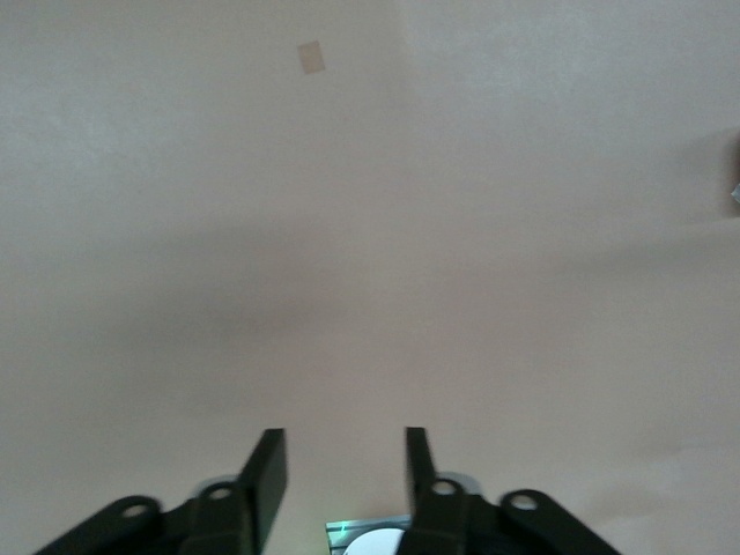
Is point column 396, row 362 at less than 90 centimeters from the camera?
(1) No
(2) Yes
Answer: 2
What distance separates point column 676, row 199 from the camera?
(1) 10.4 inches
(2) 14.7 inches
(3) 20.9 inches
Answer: 3
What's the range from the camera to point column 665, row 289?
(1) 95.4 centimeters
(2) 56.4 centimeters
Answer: 2
